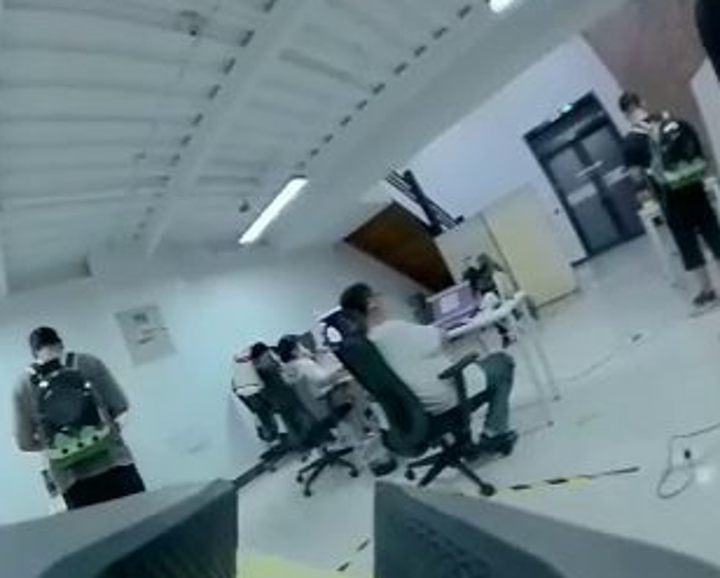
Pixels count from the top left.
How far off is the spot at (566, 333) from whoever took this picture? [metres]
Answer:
3.538 m
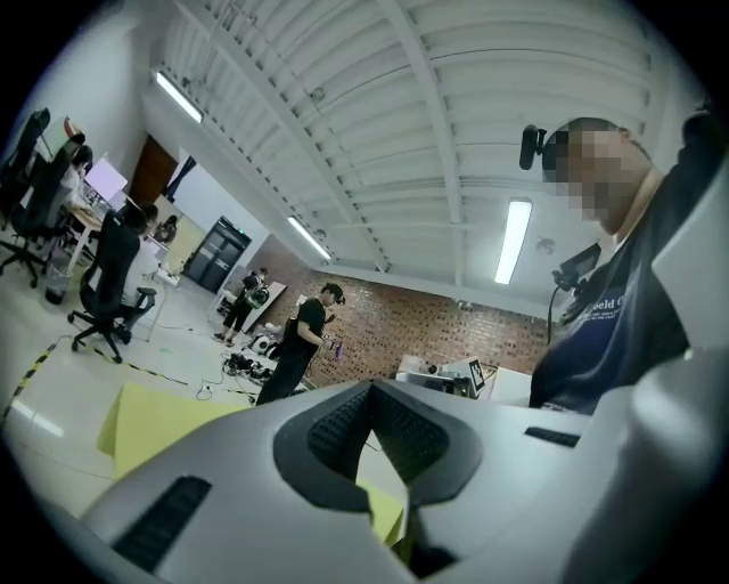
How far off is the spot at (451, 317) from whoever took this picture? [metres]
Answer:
2.583 m
